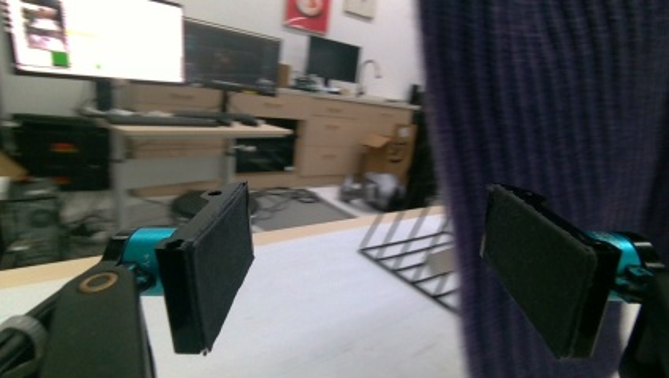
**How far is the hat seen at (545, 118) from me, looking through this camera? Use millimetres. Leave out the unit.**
139

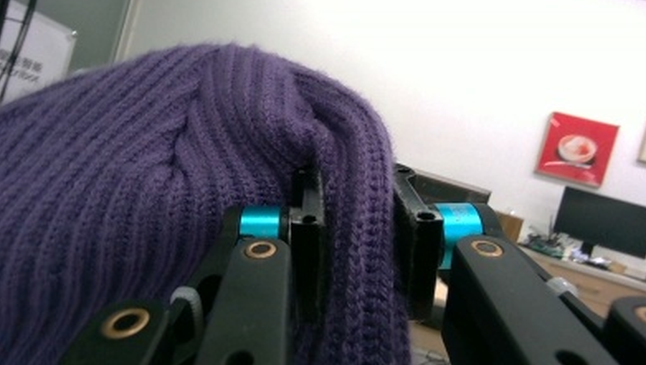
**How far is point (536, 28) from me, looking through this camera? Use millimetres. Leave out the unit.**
2880

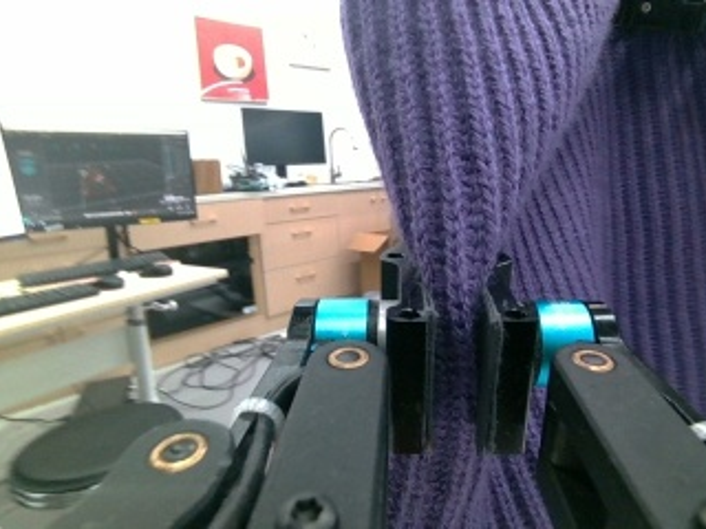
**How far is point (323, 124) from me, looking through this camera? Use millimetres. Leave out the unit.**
3483

